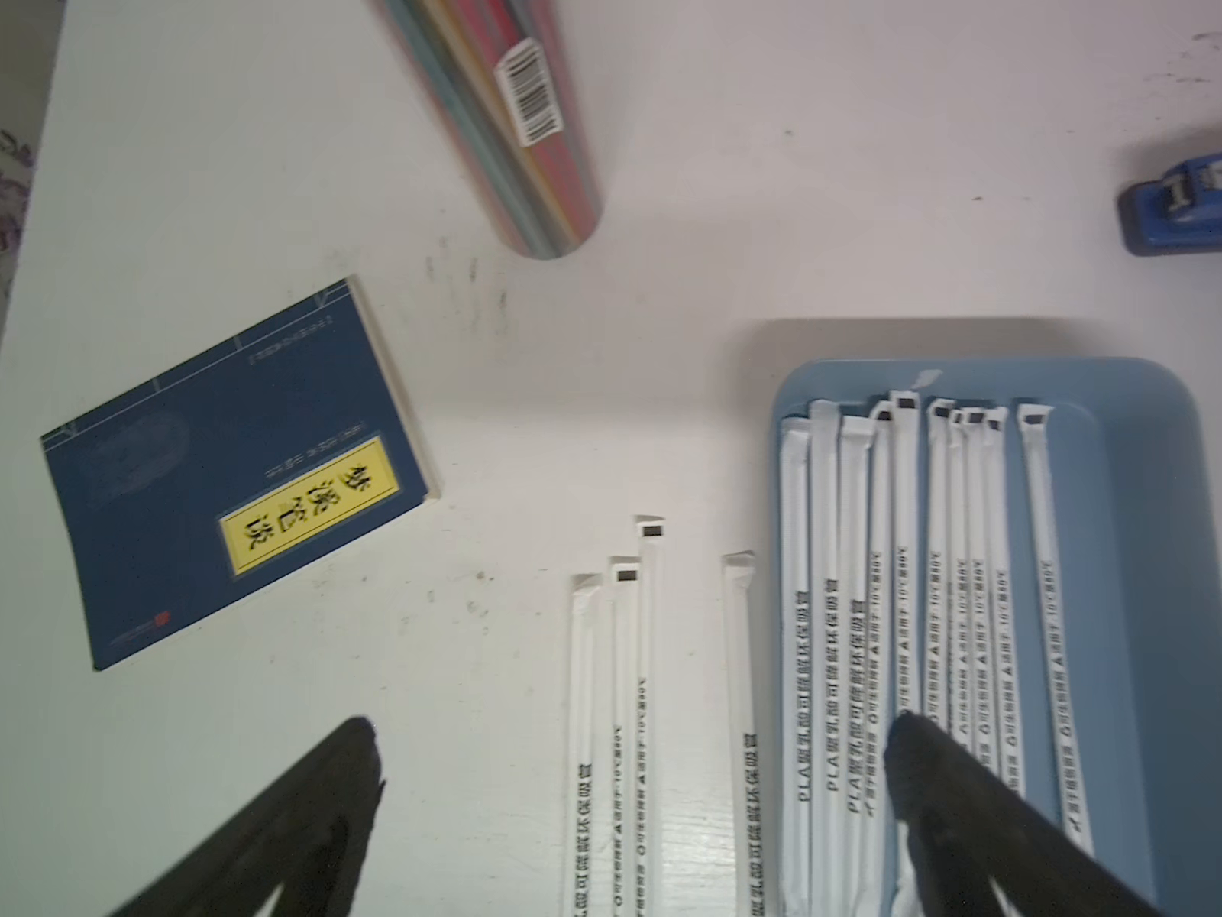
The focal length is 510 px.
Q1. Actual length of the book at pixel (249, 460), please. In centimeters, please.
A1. About 18.9 cm.

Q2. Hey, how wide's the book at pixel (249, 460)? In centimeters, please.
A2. Approximately 13.0 cm.

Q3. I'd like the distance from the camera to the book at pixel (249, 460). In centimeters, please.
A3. Roughly 27.1 cm from the viewpoint.

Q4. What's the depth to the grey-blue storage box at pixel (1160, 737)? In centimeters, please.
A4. It's 23.4 cm away.

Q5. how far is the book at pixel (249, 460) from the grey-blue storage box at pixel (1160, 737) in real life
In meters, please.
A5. 0.461 m

